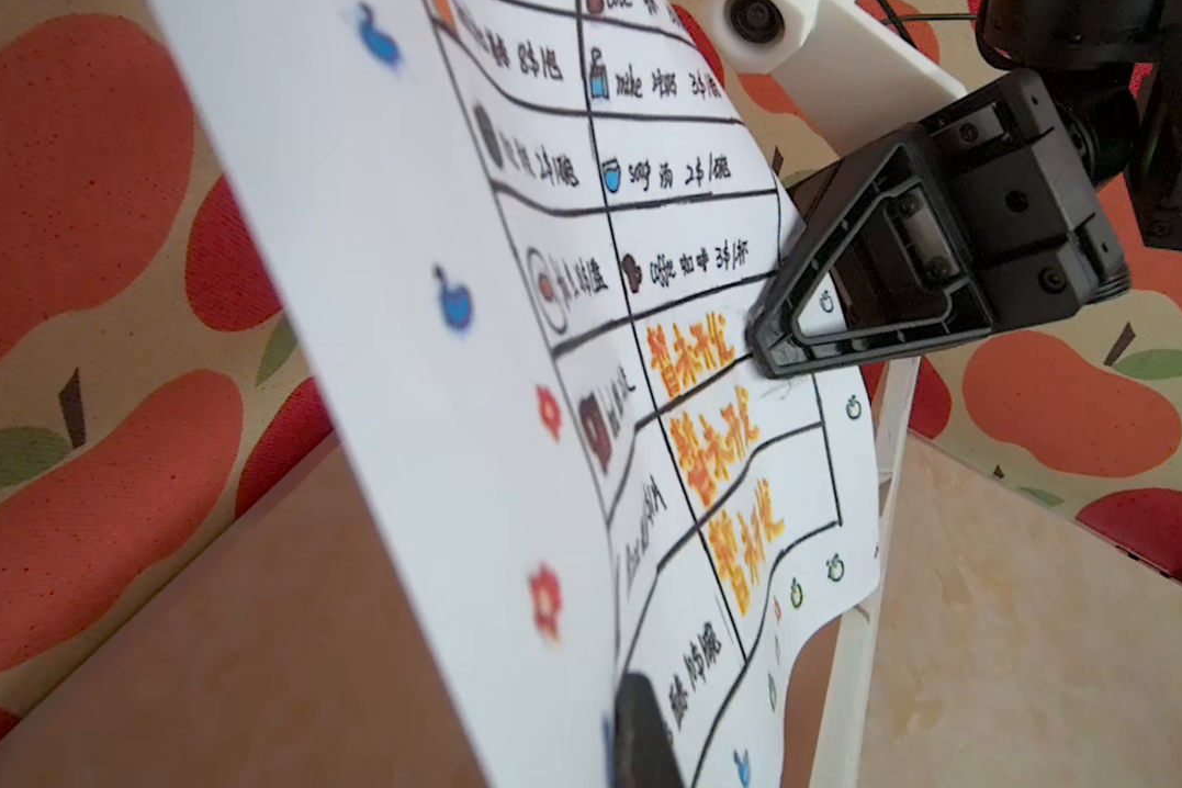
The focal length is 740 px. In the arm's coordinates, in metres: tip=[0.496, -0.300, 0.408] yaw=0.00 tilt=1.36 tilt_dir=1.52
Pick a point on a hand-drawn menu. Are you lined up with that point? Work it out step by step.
Hand-drawn menu: pixel (475, 316)
Going straight down, the gripper lands at: (612, 709)
Offset right in the image ≈ -0.024 m
Offset up in the image ≈ 0.015 m
Image right, in the arm's axes = (cos(yaw), sin(yaw)) = (cos(0.00), sin(0.00)) = (1.000, 0.000)
Image up, in the arm's axes = (-sin(yaw), cos(yaw)) = (0.000, 1.000)
Move = offset right * image right + offset up * image up = -0.024 * (1.000, 0.000) + 0.015 * (0.000, 1.000) = (-0.024, 0.015) m
New position = tip + move = (0.496, -0.300) + (-0.024, 0.015) = (0.472, -0.285) m
Distance to move = sqrt((-0.024)^2 + 0.015^2) = 0.028 m
Lined up (within 0.02 m)? 0.028 >= 0.02, so no
